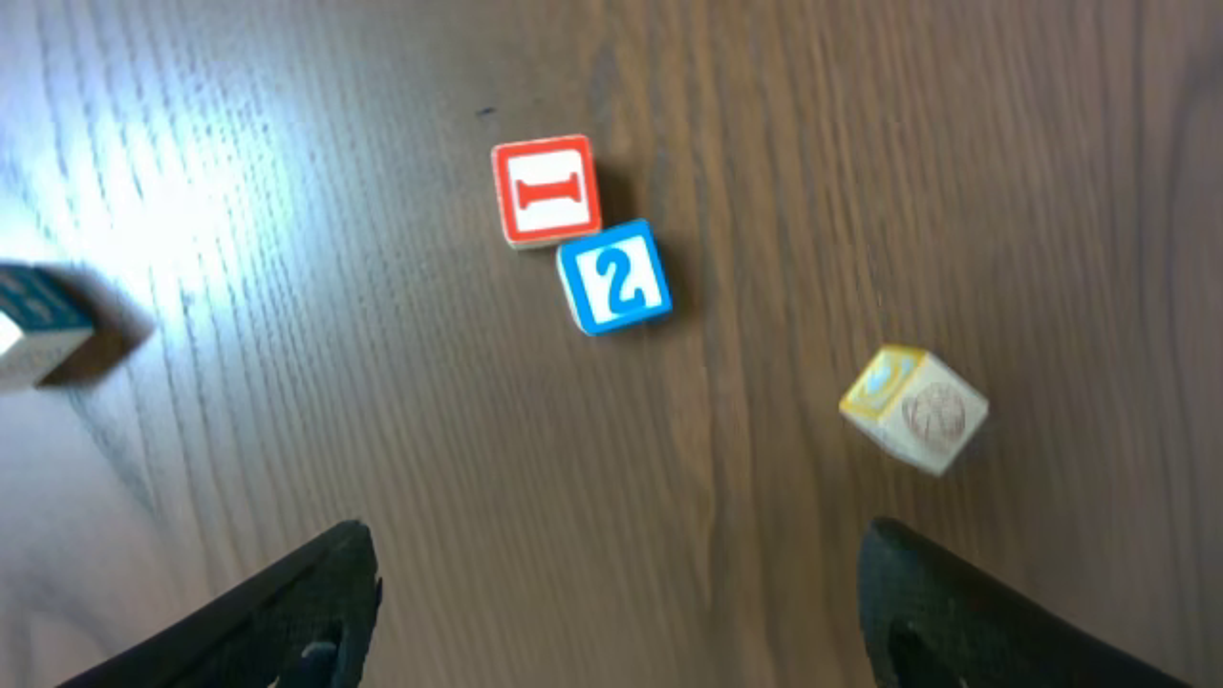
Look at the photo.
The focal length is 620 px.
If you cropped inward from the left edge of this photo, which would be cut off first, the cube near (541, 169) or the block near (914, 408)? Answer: the cube
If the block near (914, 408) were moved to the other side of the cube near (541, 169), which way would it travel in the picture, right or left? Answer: left
